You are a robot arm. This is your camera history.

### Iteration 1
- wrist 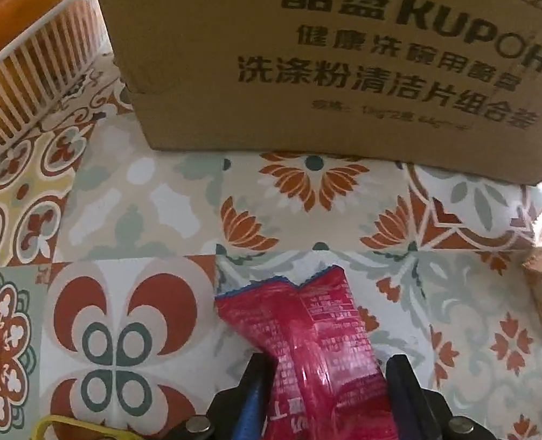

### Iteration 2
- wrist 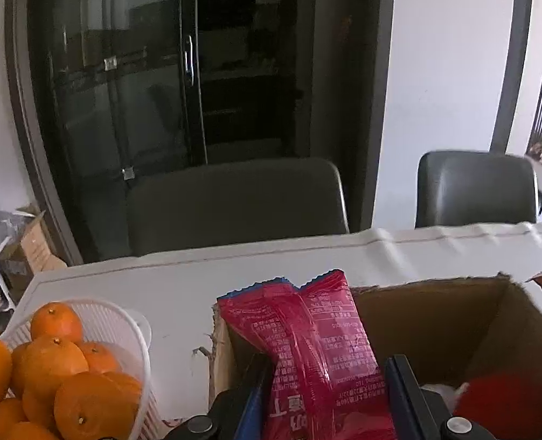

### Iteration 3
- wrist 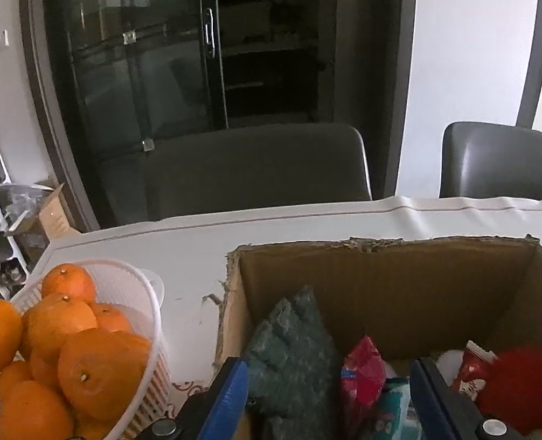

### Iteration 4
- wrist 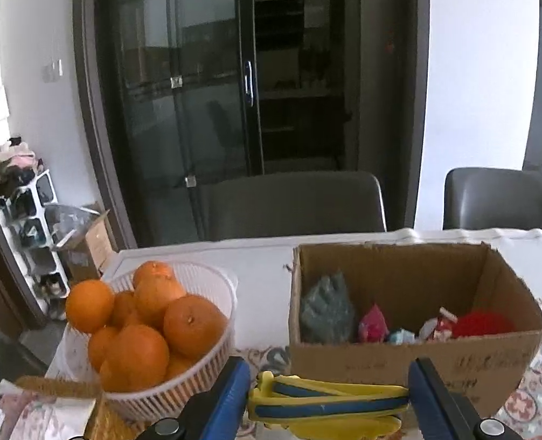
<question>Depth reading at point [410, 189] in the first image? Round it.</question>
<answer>Maybe 16 centimeters.</answer>
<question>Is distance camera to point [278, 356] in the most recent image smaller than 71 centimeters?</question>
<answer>Yes</answer>
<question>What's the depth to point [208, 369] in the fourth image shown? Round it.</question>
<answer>34 centimeters.</answer>
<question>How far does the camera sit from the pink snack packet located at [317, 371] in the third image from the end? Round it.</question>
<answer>Roughly 9 centimeters.</answer>
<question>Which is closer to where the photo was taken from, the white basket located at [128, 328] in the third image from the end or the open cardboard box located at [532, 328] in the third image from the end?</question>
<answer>That's the open cardboard box.</answer>
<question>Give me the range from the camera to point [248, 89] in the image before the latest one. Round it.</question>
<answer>293 centimeters from the camera.</answer>
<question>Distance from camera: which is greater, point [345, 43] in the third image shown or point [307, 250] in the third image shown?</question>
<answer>That's point [345, 43] in the third image shown.</answer>
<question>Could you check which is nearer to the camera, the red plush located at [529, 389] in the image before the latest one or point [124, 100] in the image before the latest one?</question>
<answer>The red plush located at [529, 389] in the image before the latest one is the nearer one.</answer>
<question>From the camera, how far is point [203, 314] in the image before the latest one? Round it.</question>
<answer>Maybe 37 centimeters.</answer>
